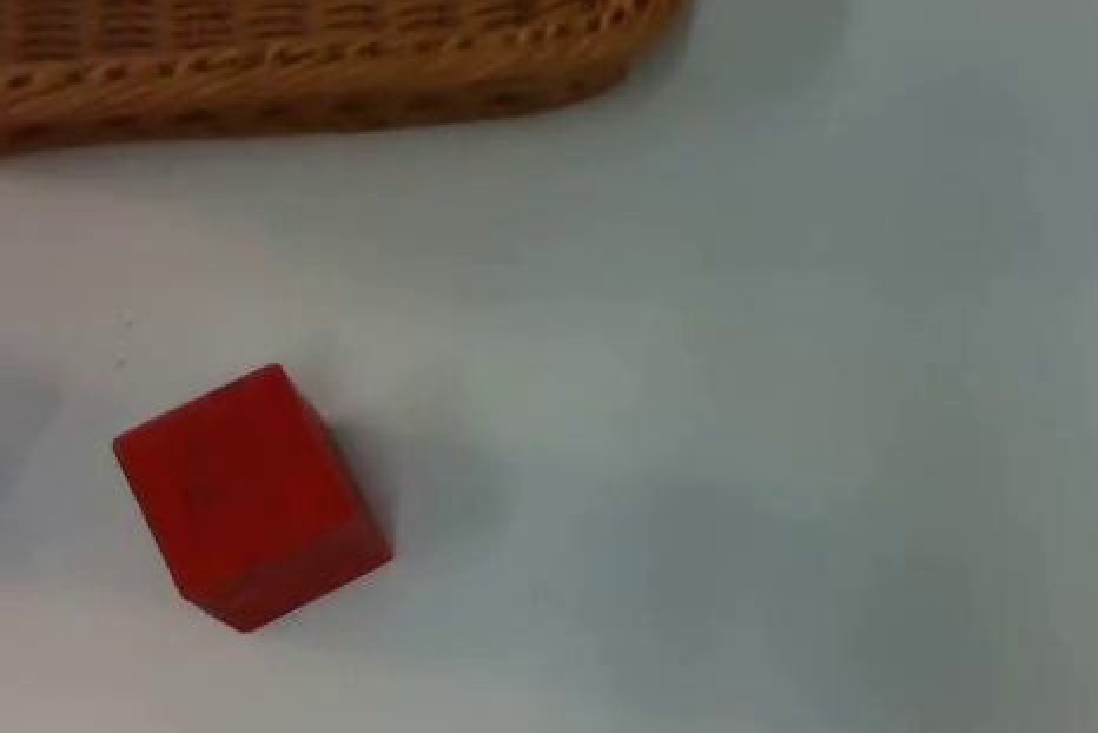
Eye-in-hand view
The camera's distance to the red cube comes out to 0.383m.
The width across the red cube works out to 0.053m.
